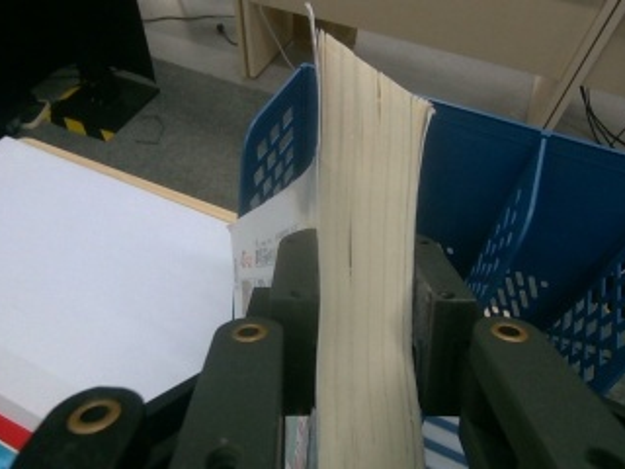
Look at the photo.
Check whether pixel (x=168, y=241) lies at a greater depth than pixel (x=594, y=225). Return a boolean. True
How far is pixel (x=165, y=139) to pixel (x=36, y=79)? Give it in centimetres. The distance is about 50.5 cm.
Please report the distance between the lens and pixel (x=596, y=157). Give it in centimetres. About 25.9 cm from the camera.
